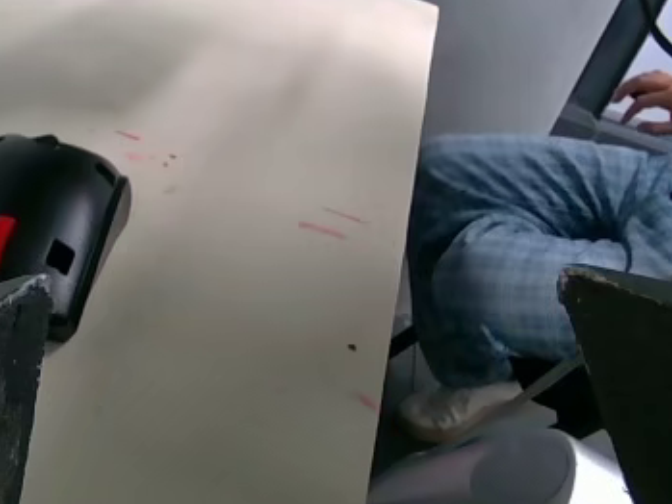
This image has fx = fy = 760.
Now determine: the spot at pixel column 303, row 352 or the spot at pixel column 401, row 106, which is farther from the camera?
The spot at pixel column 401, row 106.
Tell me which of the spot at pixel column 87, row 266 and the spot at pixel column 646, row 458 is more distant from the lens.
The spot at pixel column 87, row 266.
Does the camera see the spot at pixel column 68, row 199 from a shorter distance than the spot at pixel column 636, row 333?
Nope.
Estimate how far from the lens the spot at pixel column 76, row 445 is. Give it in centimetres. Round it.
About 19 cm.
